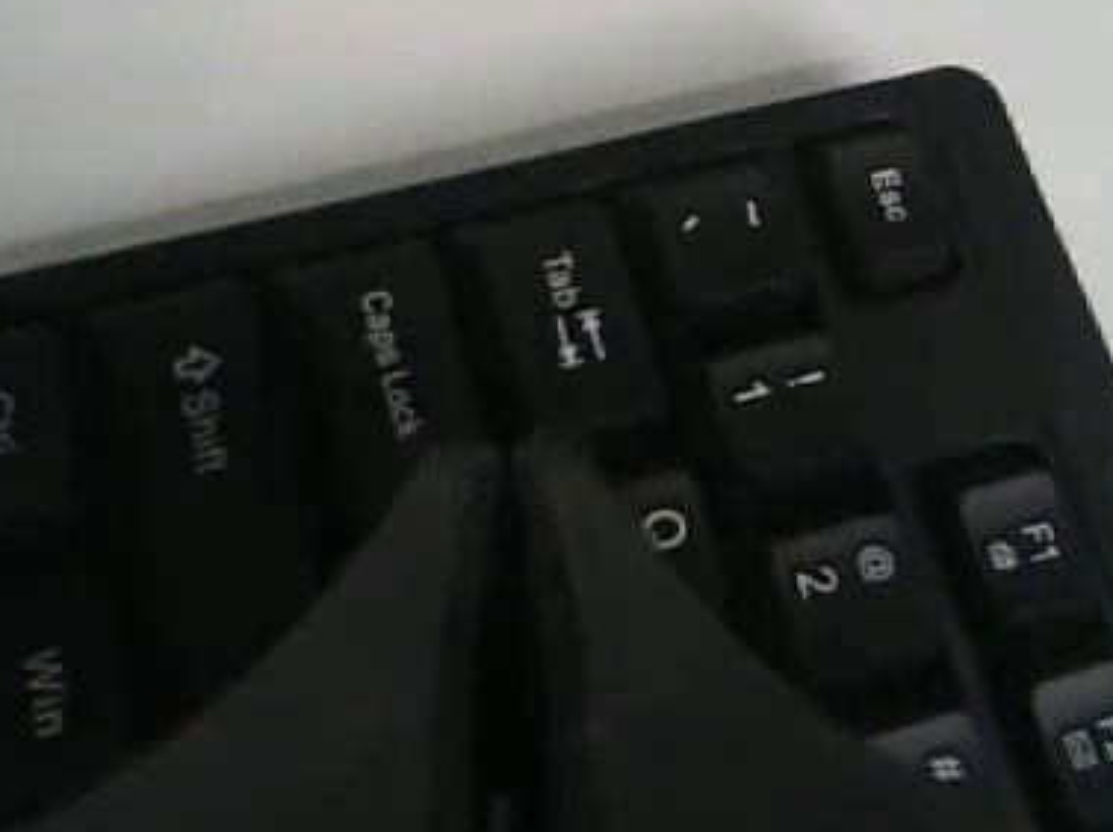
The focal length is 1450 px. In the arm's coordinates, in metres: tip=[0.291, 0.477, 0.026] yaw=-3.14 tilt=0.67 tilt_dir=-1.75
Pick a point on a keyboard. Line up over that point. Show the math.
Keyboard: at (281, 385)
Spot straight below the gripper: (445, 625)
Error right in the picture ≈ -0.018 m
Error up in the picture ≈ 0.022 m
Picture right, in the arm's axes = (cos(yaw), sin(yaw)) = (cos(-3.14), sin(-3.14)) = (-1.000, -0.002)
Picture up, in the arm's axes = (-sin(yaw), cos(yaw)) = (0.002, -1.000)
Move = error right × picture right + error up × picture up = -0.018 × (-1.000, -0.002) + 0.022 × (0.002, -1.000) = (0.018, -0.022) m
New position = tip + move = (0.291, 0.477) + (0.018, -0.022) = (0.309, 0.455) m
Distance to move = √(0.018² + (-0.022)²) = 0.028 m
Lined up before the move (within 0.02 m)? 0.028 ≥ 0.02, so no
